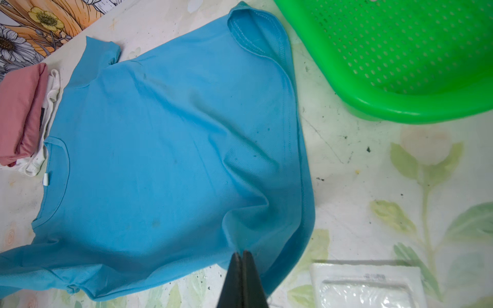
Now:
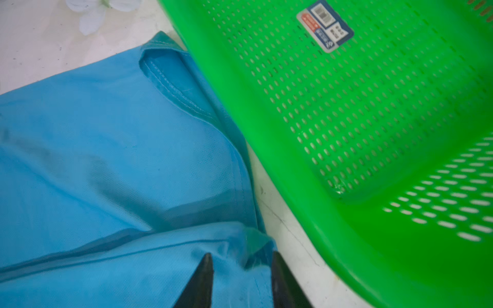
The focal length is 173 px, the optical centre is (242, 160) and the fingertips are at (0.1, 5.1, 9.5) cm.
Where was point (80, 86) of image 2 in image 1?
[185, 46]
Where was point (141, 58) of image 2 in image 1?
[229, 18]
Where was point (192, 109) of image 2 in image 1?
[258, 51]
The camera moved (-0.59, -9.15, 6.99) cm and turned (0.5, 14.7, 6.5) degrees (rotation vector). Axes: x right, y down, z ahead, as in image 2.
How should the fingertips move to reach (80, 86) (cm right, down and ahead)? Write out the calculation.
Match in image 1: (185, 46)
Lens distortion: small, but non-square pixels can throw off triangulation
Depth ≈ 20.5 cm
Right of the camera ≈ -19.2 cm
Down from the camera ≈ -8.3 cm
Offset = (right, down, depth) - fingertips = (-19.2, -8.3, 20.5) - (0.1, 5.1, 9.5) = (-19.3, -13.4, 11.0) cm
Between the fingers? no
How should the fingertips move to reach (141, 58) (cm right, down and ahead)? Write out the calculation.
Match in image 1: (229, 18)
Lens distortion: small, but non-square pixels can throw off triangulation
Depth ≈ 19.3 cm
Right of the camera ≈ -11.2 cm
Down from the camera ≈ -10.7 cm
Offset = (right, down, depth) - fingertips = (-11.2, -10.7, 19.3) - (0.1, 5.1, 9.5) = (-11.3, -15.8, 9.8) cm
Between the fingers? no
